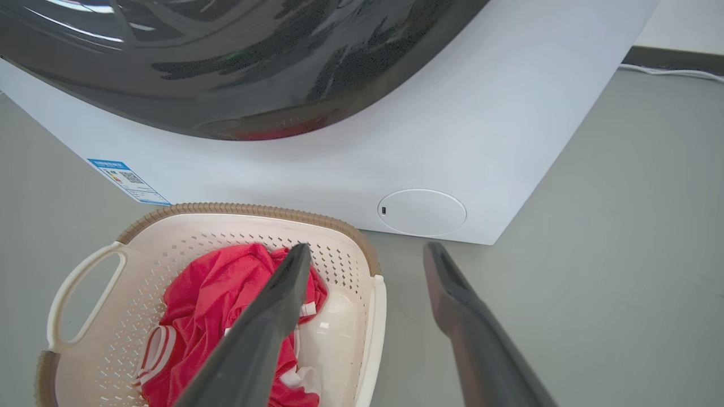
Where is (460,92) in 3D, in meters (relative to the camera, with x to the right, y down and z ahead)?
(0.069, -0.077, 0.193)

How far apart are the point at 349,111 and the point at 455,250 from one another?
275 millimetres

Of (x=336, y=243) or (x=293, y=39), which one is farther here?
(x=336, y=243)

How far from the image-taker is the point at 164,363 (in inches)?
11.55

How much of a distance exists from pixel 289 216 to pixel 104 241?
39.0 cm

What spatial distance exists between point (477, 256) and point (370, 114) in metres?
0.262

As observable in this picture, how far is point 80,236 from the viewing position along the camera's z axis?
18.00 inches

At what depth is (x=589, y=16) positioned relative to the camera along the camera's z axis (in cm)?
14.2

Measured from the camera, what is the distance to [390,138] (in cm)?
24.1

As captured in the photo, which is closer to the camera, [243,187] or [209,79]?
[209,79]

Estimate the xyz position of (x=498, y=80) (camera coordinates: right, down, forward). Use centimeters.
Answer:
(9.0, -8.1, 18.1)

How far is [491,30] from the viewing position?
15.7 centimetres

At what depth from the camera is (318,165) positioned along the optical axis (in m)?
0.291

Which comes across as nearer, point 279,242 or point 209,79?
point 209,79

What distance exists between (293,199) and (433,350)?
249mm

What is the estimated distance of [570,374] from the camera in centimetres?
29.7

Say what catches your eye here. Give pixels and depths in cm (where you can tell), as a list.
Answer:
- round cover [421, 212]: 33.6 cm
- dark door glass [225, 56]

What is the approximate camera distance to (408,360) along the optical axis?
1.040ft
